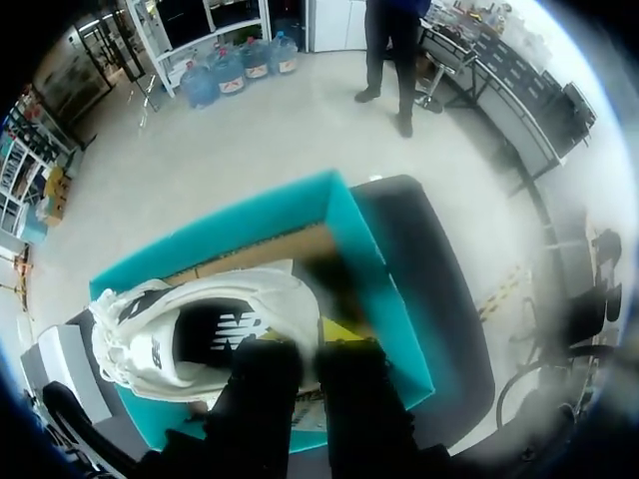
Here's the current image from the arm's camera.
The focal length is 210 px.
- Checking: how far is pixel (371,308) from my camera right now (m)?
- 0.289m
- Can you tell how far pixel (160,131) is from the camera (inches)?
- 55.3in
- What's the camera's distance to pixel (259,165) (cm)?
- 129.6cm
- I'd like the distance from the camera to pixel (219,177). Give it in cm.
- 127.0cm
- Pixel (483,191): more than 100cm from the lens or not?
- yes
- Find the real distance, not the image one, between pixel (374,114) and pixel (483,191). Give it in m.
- 1.139m
